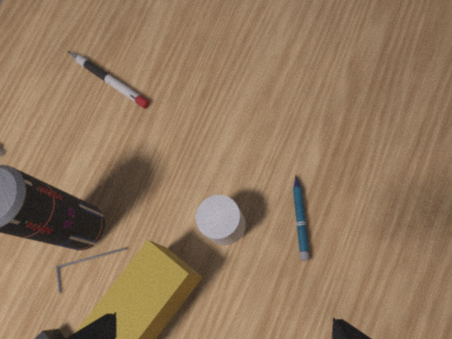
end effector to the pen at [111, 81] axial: 320 mm
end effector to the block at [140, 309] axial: 176 mm
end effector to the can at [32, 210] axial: 156 mm
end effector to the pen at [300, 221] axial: 222 mm
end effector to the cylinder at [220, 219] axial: 204 mm
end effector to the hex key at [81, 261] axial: 255 mm
